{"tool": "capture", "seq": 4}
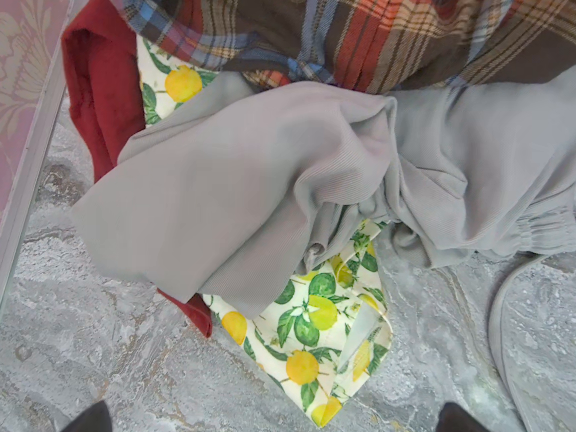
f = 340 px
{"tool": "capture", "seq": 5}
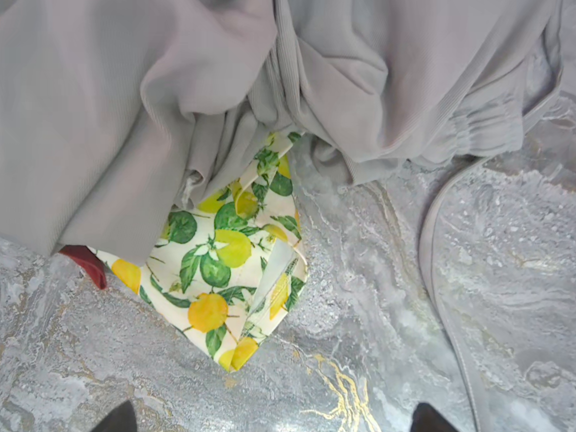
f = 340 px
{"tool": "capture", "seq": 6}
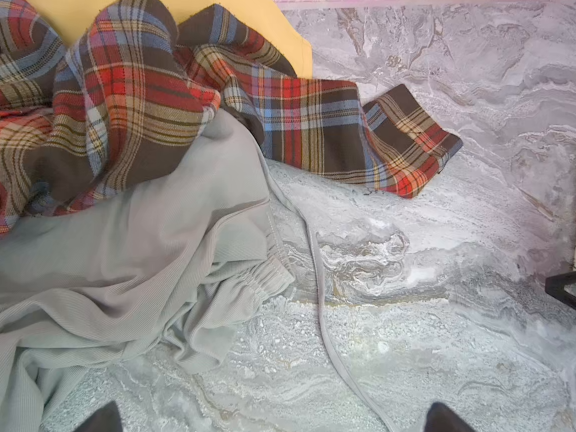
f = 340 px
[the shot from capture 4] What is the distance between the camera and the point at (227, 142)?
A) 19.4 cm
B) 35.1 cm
A
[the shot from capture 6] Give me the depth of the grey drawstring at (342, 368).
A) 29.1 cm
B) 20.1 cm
A
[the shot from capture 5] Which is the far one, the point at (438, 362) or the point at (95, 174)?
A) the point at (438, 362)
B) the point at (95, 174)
A
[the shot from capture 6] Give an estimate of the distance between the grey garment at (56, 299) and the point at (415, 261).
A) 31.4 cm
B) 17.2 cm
A
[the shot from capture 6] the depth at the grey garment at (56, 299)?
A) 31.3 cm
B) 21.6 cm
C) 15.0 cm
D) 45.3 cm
B
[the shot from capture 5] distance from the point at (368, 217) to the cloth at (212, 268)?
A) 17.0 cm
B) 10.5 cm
B
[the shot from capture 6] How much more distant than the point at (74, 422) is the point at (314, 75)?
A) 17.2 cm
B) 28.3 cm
A
